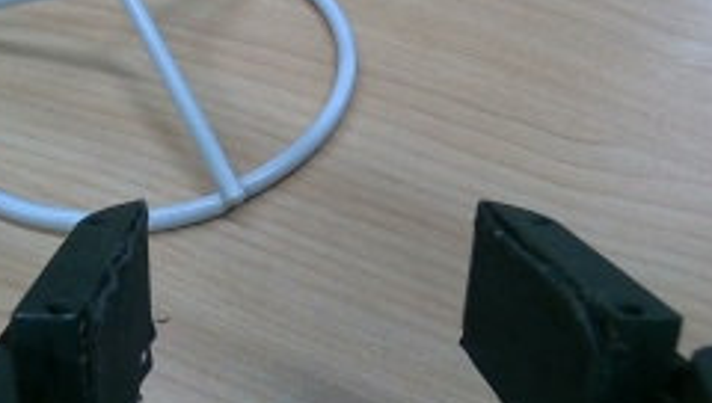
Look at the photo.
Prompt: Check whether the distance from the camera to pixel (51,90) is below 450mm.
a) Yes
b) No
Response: a

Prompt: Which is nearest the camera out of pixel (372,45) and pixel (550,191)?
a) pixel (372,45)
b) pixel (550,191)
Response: b

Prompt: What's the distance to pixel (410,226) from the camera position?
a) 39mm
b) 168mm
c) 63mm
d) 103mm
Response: b

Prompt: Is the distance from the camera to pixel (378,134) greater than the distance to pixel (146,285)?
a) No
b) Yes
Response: b

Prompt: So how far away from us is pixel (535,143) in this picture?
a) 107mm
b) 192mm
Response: b

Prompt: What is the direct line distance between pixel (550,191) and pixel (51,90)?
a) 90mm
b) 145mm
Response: b

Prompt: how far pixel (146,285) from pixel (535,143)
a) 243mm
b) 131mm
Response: b

